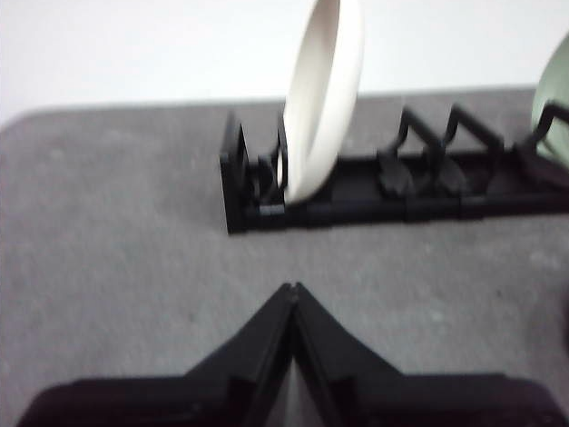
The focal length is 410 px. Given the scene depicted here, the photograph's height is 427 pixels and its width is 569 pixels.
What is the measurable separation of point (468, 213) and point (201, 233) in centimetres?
24.2

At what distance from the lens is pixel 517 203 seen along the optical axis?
0.37 m

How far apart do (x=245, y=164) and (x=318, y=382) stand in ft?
1.10

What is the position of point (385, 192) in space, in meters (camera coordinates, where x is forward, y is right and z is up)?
(0.408, 0.100, 0.021)

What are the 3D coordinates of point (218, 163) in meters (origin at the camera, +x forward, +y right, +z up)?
(0.490, -0.079, 0.059)

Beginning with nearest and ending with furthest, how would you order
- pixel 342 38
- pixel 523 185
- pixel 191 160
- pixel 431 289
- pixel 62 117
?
pixel 342 38, pixel 431 289, pixel 523 185, pixel 191 160, pixel 62 117

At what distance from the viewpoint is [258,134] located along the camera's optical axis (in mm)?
568

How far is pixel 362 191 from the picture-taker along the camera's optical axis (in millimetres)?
422

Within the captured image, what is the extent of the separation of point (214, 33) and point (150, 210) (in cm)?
37.8

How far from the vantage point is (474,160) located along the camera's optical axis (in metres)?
0.46

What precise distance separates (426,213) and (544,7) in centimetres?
54.0

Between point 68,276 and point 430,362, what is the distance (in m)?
0.27

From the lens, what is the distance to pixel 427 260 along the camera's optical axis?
0.33 metres

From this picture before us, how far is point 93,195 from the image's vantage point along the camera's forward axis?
1.418 ft

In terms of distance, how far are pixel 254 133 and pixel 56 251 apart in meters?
0.30

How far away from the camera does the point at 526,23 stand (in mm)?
677

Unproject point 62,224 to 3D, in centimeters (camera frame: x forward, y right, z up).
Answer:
(38.8, -20.6, -1.1)

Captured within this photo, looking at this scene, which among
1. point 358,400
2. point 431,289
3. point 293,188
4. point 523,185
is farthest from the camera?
point 523,185

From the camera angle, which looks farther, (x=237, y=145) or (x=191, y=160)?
(x=191, y=160)

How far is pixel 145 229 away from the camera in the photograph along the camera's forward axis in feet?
1.24

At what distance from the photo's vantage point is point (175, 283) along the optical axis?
1.035ft

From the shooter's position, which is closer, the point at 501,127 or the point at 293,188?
the point at 293,188

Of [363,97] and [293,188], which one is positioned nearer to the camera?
[293,188]
